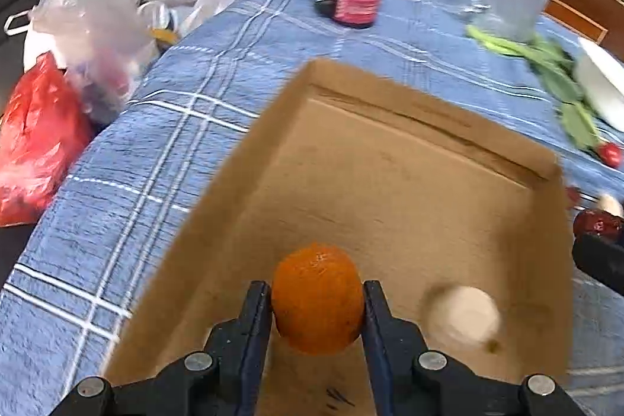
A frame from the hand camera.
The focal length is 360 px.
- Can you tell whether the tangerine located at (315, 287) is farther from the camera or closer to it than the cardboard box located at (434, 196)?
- Closer
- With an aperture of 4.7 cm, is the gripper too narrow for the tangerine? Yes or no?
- No
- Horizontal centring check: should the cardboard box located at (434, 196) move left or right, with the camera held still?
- Left
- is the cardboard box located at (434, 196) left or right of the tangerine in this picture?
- Right
